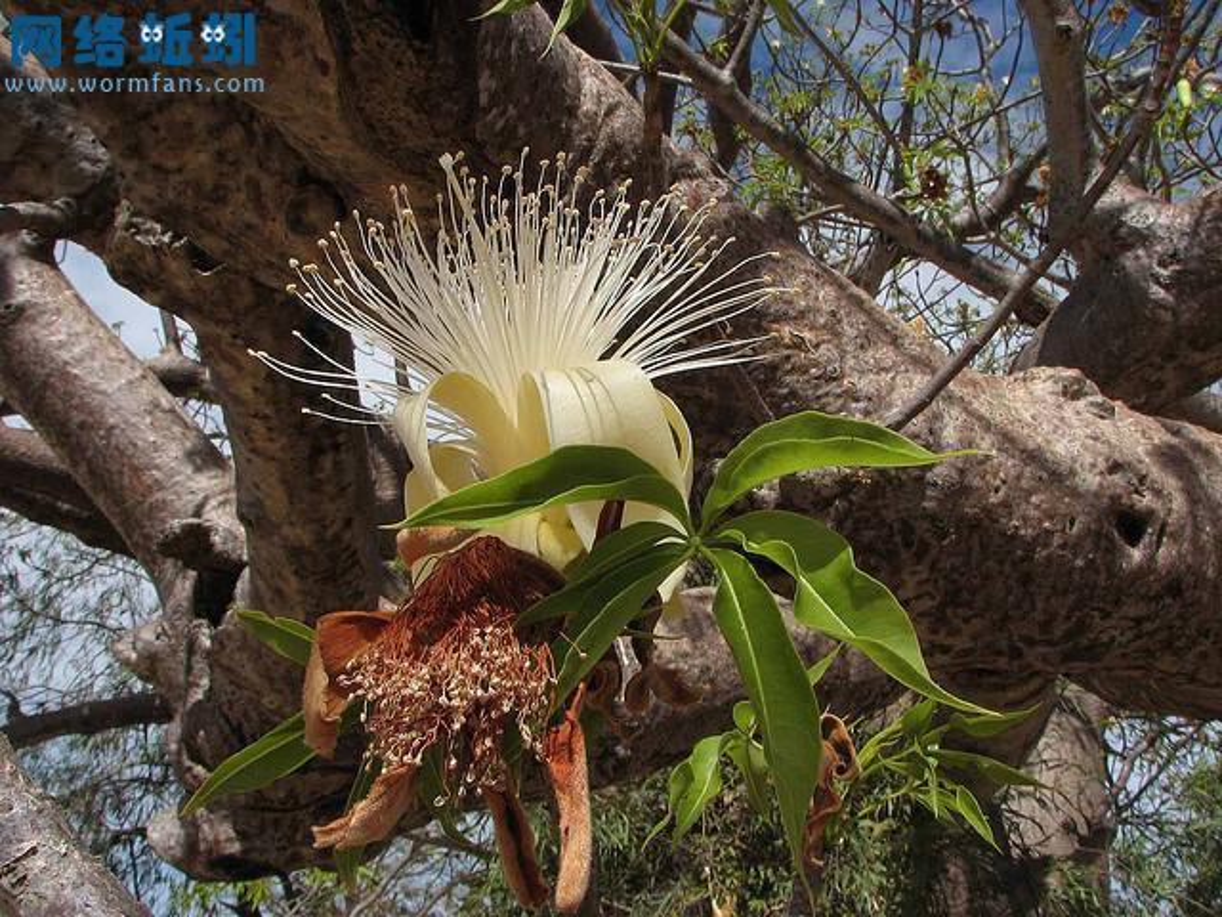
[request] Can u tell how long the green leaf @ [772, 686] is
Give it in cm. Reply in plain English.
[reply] The object referred to as the green leaf @ [772, 686] is roughly 7.7 centimetres long.
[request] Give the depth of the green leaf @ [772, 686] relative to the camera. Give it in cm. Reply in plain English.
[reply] The green leaf @ [772, 686] appears at a camera distance of 42.8 centimetres.
